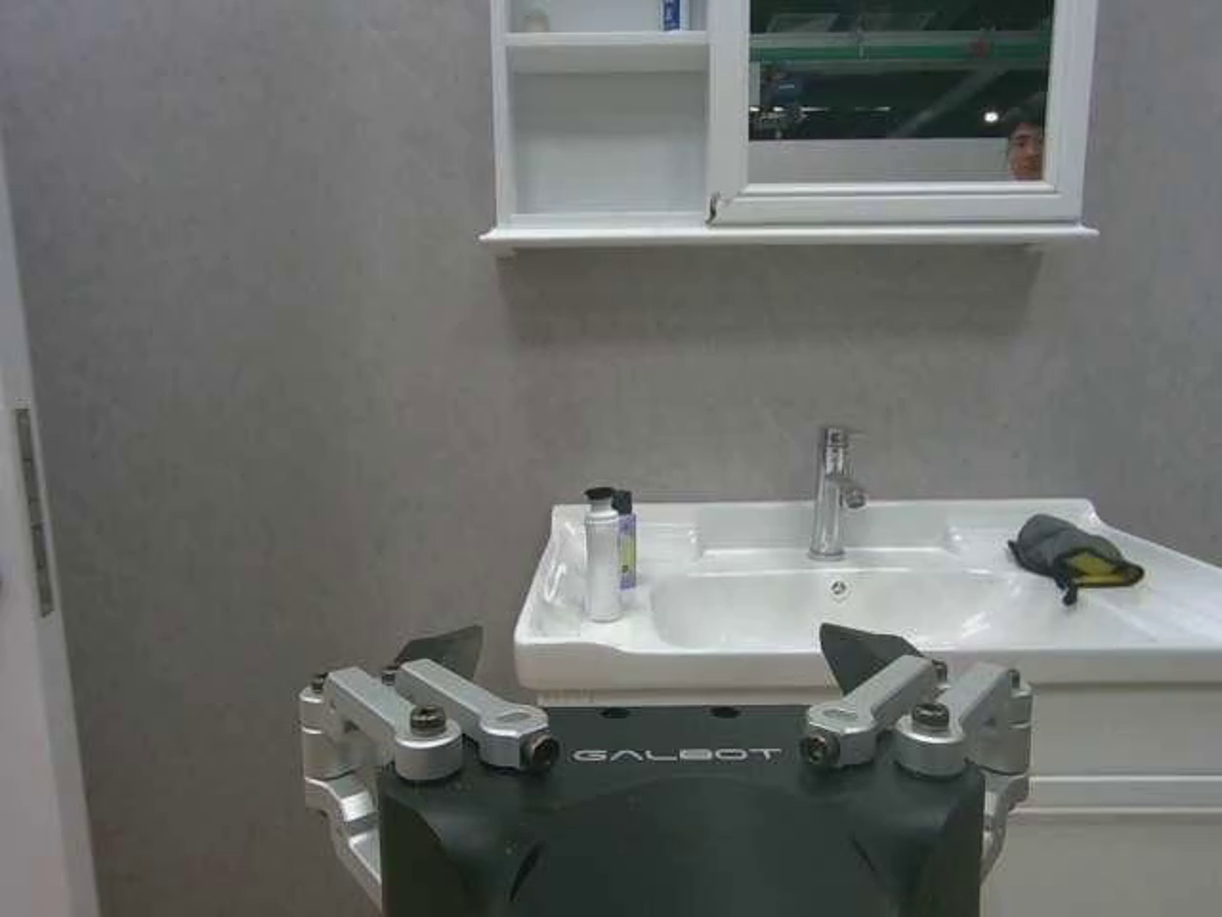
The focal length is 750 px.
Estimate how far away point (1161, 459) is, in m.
1.130
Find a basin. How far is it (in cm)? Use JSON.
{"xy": [879, 602], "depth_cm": 103.0}
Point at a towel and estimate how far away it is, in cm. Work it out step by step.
Location: (1074, 554)
Edge pixels: (1027, 522), (1106, 588)
Size in pixels = √((1106 − 1027)² + (588 − 522)²) = 103 px
Real size ≈ 13.5 cm
Distance from the camera = focal length × real size / size in pixels = 750 × 13.5 / 103 = 98.3 cm
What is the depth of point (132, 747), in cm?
122.3
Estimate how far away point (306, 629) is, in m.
1.185
